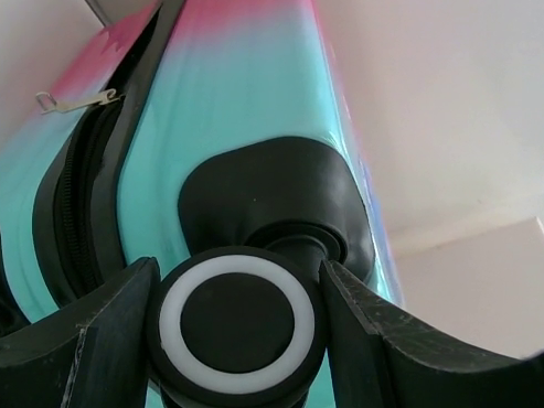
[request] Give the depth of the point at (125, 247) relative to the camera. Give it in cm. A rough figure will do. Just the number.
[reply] 20
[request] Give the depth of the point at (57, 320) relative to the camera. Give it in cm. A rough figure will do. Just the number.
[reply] 9
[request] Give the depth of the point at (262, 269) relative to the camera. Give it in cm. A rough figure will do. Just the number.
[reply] 13
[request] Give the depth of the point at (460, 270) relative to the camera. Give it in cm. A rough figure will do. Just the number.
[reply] 89
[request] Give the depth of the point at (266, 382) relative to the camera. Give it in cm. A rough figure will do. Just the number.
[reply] 11
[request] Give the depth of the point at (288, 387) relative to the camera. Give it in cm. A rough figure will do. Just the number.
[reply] 11
